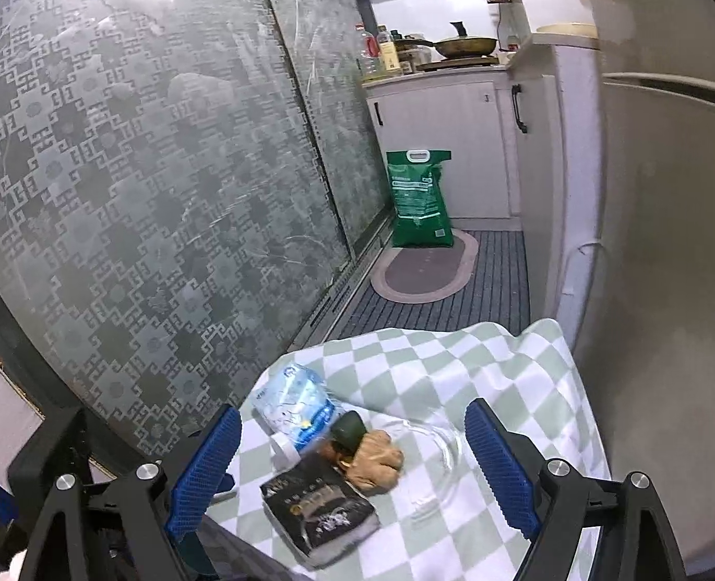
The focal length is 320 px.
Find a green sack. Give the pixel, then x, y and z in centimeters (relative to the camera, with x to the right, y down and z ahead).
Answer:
[418, 198], at (25.3, -38.2, 127.6)

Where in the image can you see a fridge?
[677, 276]

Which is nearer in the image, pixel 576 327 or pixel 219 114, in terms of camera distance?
pixel 576 327

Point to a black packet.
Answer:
(319, 512)

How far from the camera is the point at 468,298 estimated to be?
3.344ft

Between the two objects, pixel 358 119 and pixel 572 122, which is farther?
pixel 358 119

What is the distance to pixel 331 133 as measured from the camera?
1053 millimetres

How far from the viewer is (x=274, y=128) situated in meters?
0.744

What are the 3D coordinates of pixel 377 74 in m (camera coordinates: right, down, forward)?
(0.086, -0.925, 1.143)

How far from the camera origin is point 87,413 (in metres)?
0.340

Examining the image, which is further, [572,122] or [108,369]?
[108,369]

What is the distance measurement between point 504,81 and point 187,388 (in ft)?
4.535

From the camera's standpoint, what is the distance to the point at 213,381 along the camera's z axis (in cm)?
60.1

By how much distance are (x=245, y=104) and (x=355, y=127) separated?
2.215 feet

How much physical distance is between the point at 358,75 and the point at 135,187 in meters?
1.189

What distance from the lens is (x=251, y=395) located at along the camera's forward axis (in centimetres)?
28.2

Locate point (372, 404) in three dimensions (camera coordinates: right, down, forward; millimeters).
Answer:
(13, 94, 253)

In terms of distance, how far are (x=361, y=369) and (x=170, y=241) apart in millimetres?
444

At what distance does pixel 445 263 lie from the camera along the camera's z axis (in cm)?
122.3

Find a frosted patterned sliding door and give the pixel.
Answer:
(144,198)

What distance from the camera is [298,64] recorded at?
0.839m

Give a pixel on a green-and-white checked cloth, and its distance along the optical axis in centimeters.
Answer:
(525,381), 21.4 centimeters

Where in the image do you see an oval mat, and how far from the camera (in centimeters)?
(426, 271), 120.4 centimeters
